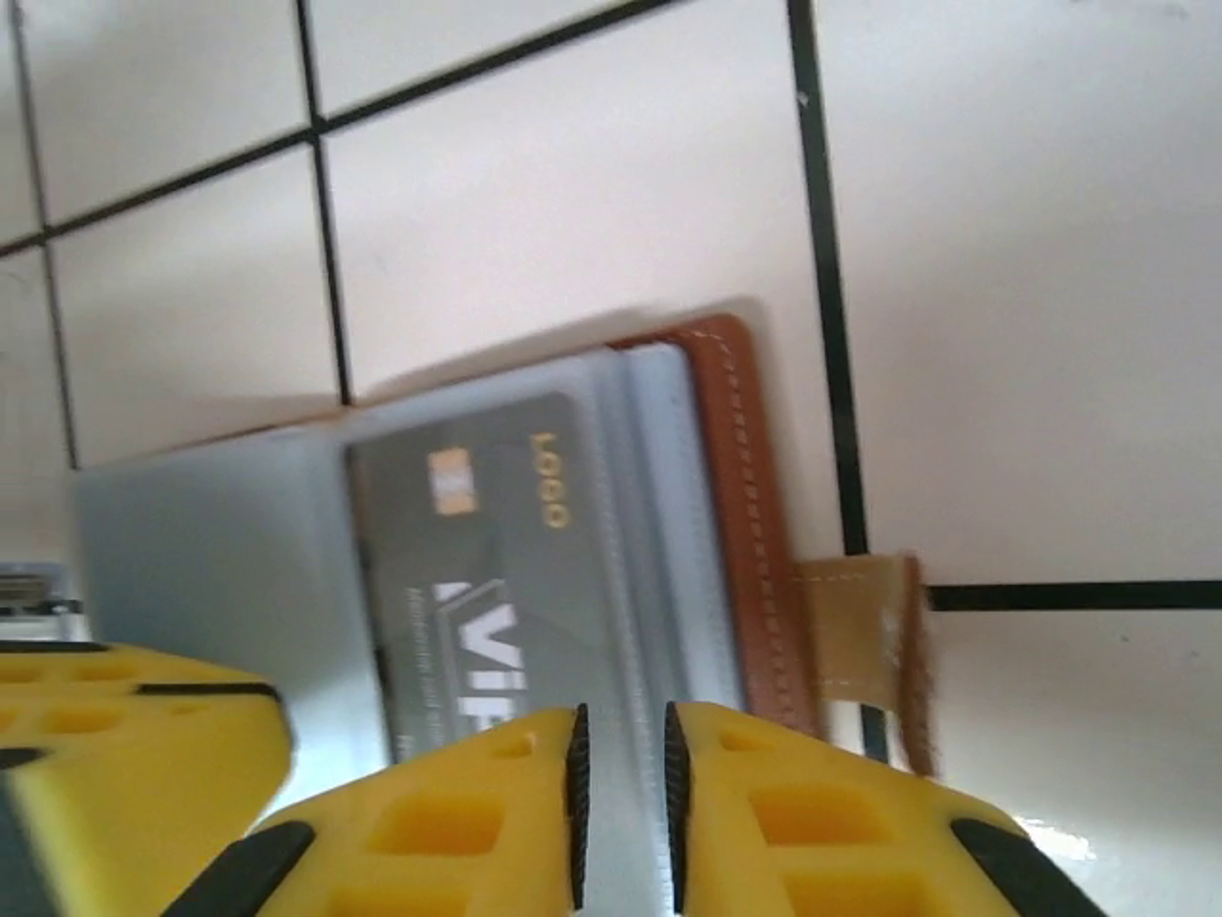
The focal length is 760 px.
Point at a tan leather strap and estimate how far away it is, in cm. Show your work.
Pixel: (867, 629)
Edges: (813, 670), (929, 663)
Span in the image = sqrt((929 - 813)^2 + (670 - 663)^2) = 116 px
Real span: about 1.7 cm
Distance from the camera = focal length * real span / span in the image = 760 * 1.7 / 116 = 11.1 cm
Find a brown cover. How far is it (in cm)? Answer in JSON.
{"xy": [766, 597], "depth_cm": 11.7}
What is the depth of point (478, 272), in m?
0.141
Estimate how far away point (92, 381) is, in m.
0.194
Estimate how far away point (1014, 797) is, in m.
0.108
